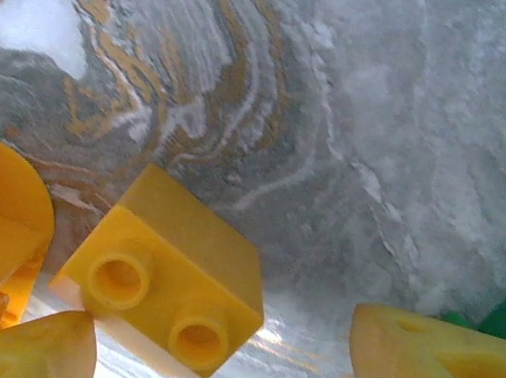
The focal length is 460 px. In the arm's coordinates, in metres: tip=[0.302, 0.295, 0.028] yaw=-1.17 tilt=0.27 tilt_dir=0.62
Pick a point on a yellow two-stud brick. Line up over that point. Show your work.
Yellow two-stud brick: at (160, 271)
Where the gripper would land: (222, 329)
Offset right in the picture ≈ -0.009 m
Offset up in the picture ≈ 0.019 m
Picture right, in the arm's axes = (cos(yaw), sin(yaw)) = (cos(-1.17), sin(-1.17)) = (0.390, -0.921)
Picture up, in the arm's axes = (-sin(yaw), cos(yaw)) = (0.921, 0.390)
Move = offset right × picture right + offset up × picture up = -0.009 × (0.390, -0.921) + 0.019 × (0.921, 0.390) = (0.014, 0.016) m
New position = tip + move = (0.302, 0.295) + (0.014, 0.016) = (0.316, 0.311) m
Distance to move = √(0.014² + 0.016²) = 0.021 m
Already lined up (within 0.02 m)? 0.021 ≥ 0.02, so no
